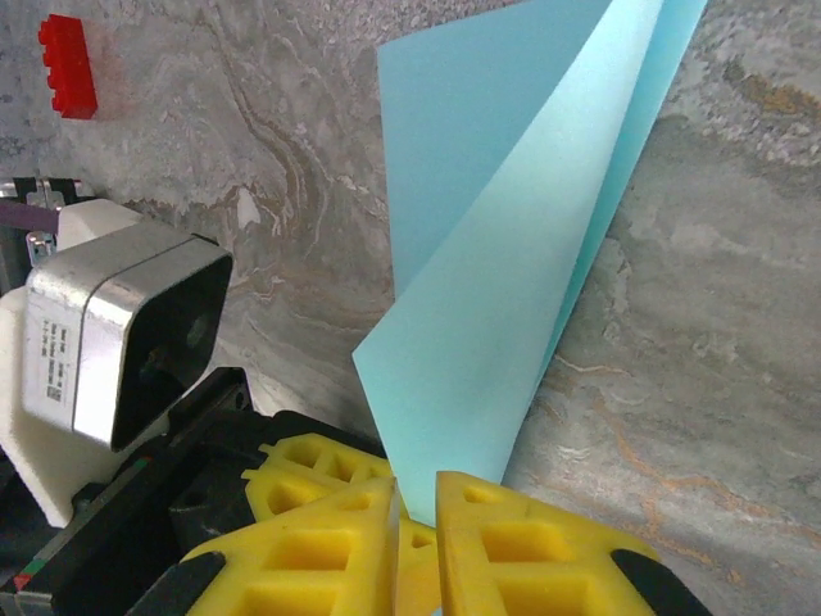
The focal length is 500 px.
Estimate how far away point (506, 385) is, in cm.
12.3
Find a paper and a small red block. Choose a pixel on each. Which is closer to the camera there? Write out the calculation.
Paper: pixel (513, 295), depth ≈ 11.3 cm
Small red block: pixel (68, 64), depth ≈ 35.9 cm
Comparison: 11.3 < 35.9
Closer to the camera: paper
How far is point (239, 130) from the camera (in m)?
0.217
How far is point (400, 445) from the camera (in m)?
0.135
